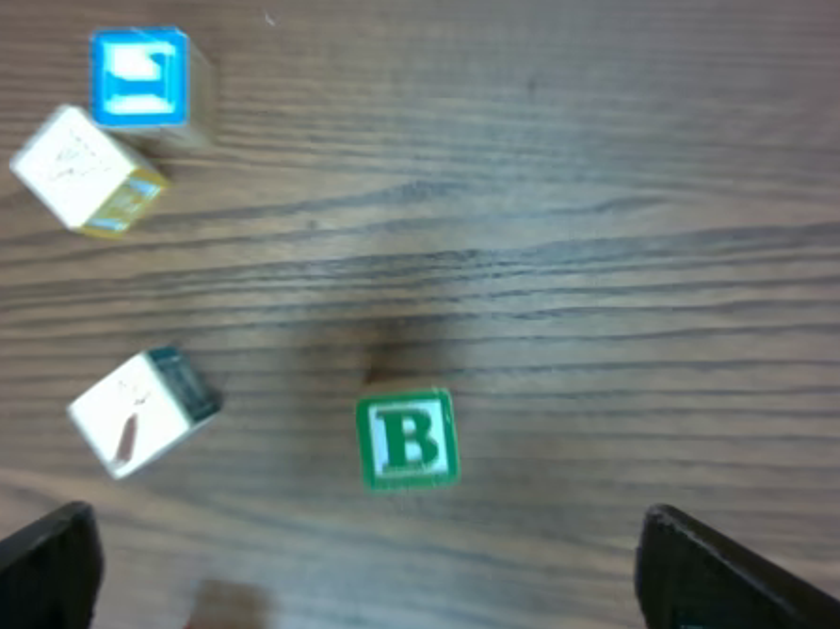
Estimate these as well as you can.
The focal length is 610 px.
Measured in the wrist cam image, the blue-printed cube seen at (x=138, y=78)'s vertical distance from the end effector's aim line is 59 millimetres up.
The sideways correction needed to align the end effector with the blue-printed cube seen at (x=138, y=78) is 73 millimetres left.
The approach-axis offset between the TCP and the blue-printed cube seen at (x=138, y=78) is 134 millimetres.
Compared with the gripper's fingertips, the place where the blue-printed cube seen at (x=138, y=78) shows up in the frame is higher.
